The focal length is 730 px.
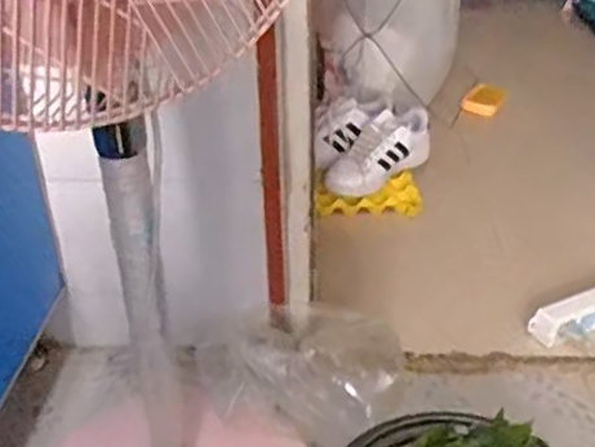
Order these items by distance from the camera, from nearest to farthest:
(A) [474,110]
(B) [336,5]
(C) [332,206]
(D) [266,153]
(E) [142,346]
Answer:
(E) [142,346]
(D) [266,153]
(C) [332,206]
(B) [336,5]
(A) [474,110]

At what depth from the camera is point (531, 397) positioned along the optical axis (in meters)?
1.027

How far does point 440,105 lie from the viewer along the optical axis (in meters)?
1.850

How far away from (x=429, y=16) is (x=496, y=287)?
2.220 ft

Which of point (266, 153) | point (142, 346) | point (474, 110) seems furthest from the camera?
point (474, 110)

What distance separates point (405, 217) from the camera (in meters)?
1.420

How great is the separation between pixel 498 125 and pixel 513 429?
1230 millimetres

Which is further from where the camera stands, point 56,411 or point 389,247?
point 389,247

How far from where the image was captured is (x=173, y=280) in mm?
1070

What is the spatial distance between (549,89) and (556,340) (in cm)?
127.7

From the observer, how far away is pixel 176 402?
0.891m

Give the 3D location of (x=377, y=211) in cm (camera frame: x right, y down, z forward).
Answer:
(15.4, -2.4, 139.9)

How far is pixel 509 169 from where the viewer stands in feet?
5.650

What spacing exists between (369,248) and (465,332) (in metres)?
0.237

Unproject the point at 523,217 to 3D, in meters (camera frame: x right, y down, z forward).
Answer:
(0.492, -0.013, 1.588)

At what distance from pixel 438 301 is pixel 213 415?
2.020 feet

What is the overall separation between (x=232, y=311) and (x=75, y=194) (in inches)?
12.18

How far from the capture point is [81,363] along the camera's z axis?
107.3cm

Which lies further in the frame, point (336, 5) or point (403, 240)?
point (336, 5)

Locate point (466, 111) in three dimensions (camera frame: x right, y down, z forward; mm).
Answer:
(430, -284, 1852)

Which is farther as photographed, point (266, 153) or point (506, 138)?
point (506, 138)

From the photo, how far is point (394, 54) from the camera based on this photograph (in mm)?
1710

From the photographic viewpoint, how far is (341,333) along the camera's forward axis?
1080 millimetres
